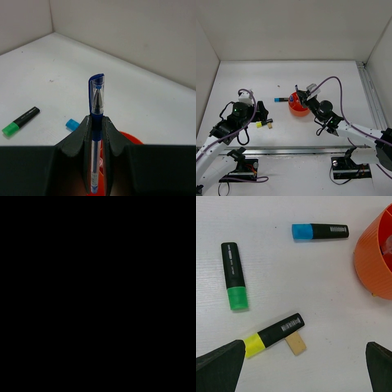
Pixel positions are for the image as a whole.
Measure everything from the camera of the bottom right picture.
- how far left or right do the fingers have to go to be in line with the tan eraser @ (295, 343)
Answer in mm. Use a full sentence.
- The TCP must translate sideways to align with the tan eraser @ (295, 343), by 20 mm left.
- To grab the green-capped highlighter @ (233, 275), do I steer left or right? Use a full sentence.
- Relative to the gripper, the green-capped highlighter @ (233, 275) is on the left.
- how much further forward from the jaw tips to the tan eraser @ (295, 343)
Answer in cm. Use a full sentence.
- The approach-axis offset between the TCP and the tan eraser @ (295, 343) is 9.3 cm.
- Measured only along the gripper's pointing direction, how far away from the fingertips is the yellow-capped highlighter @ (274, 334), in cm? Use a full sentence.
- The approach depth from the fingertips to the yellow-capped highlighter @ (274, 334) is about 9.6 cm.
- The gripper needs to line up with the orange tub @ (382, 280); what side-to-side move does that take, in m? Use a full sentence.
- For the fingers to line up with the orange tub @ (382, 280), the hand should shift 0.113 m right.
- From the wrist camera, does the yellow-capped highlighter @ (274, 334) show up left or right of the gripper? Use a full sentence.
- With respect to the fingers, the yellow-capped highlighter @ (274, 334) is located on the left.
